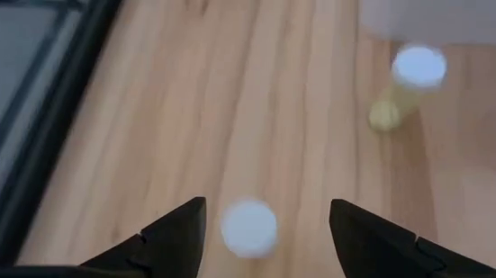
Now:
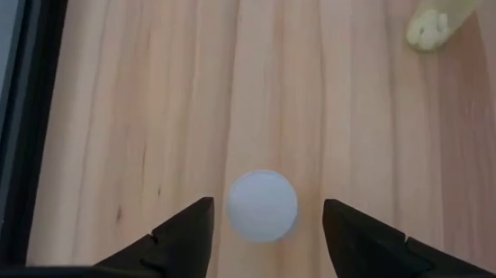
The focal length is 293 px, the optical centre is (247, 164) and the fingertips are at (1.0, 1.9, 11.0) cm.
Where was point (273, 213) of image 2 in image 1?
[258, 231]
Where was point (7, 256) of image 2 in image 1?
[2, 257]
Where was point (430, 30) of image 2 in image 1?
[385, 115]
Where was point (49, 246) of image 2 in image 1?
[44, 251]
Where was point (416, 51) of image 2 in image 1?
[375, 131]
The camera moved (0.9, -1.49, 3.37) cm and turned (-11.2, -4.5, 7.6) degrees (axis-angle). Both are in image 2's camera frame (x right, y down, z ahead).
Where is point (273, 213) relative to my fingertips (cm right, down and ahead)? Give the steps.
In image 1: (258, 231)
Lens distortion: small
Without the rotation = (258, 231) rotated by (11.2, 4.5, -7.6) degrees = (285, 169)
Disparity in y = 169 - 213 = -44 px
Pixels from centre = 169 - 164 = 5 px
Depth = (focal length * move down - pixels from centre * move ahead) / disparity = (293 * (-1.49) - 5 * 3.37) / (-44) = (-436.57 - 16.85) / (-44) = -453.42 / (-44) = 10.3 cm
Right of the camera = (x - centre x) * depth / focal length = (273 - 247) * 10.3 / 293 = 0.9 cm
Down from the camera = (y - centre y) * depth / focal length = (213 - 164) * 10.3 / 293 = 1.7 cm
Offset = (right, down, depth) - fingertips = (0.9, 1.7, 10.3) - (1.0, 1.9, 11.0) = (-0.1, -0.2, -0.7) cm
Would closing now pinch that exact spot? yes
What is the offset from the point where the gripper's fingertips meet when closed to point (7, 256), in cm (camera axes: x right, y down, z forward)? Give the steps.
In image 1: (2, 257)
Lens distortion: small
Without the rotation = (2, 257) rotated by (11.2, 4.5, -7.6) degrees = (58, 220)
Disparity in x = 58 - 7 = 51 px
Pixels from centre = 58 - 247 = -189 px
Depth = (focal length * move right - pixels from centre * move ahead) / disparity = (293 * 0.9 - (-189) * 3.37) / 51 = (263.7 - (-636.93)) / 51 = 900.63 / 51 = 17.7 cm
Right of the camera: about -14.7 cm
Down from the camera: about 5.7 cm
Offset = (right, down, depth) - fingertips = (-14.7, 5.7, 17.7) - (1.0, 1.9, 11.0) = (-15.7, 3.8, 6.7) cm
Would closing now pinch that exact spot? no
